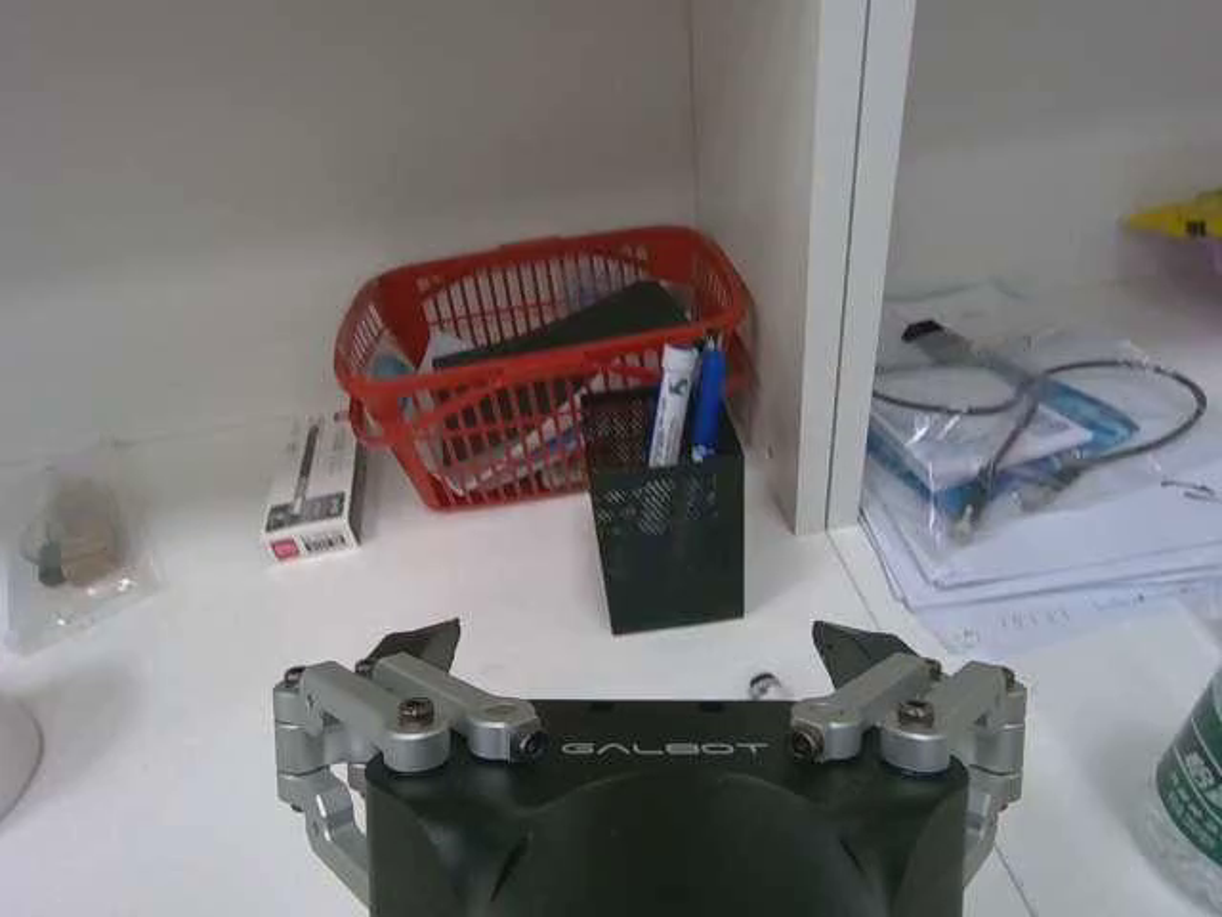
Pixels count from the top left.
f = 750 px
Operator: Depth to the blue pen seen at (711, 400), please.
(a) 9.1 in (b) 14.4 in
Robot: b
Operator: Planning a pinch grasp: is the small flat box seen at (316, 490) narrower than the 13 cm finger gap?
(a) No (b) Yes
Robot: b
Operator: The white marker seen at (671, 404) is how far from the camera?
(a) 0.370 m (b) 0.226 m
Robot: a
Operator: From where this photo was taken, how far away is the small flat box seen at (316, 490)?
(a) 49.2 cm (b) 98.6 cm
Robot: a
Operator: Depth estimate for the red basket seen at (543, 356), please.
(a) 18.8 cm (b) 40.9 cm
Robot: b
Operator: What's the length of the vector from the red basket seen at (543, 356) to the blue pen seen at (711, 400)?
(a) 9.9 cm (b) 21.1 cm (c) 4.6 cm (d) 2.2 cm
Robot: a
